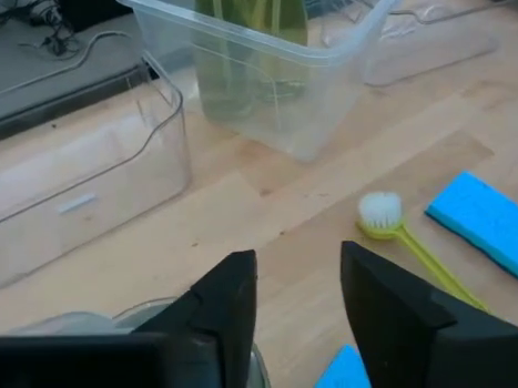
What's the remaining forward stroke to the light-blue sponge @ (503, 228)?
19.8 cm
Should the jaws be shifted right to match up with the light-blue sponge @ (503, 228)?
yep
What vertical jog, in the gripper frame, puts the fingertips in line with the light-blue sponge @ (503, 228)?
down: 8.7 cm
